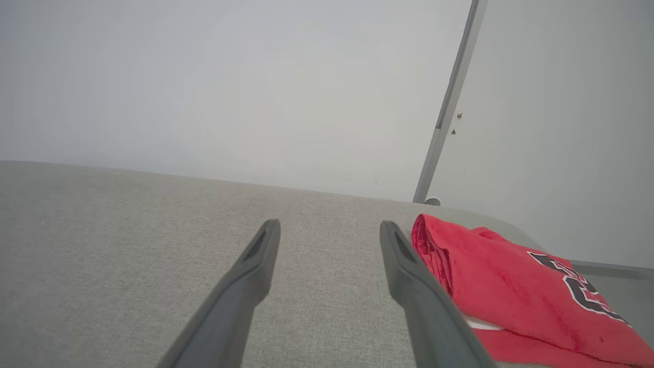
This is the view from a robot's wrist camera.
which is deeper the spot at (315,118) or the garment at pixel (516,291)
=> spot at (315,118)
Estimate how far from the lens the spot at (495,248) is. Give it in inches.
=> 10
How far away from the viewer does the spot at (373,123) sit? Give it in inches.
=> 22
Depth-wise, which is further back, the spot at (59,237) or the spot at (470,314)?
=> spot at (59,237)
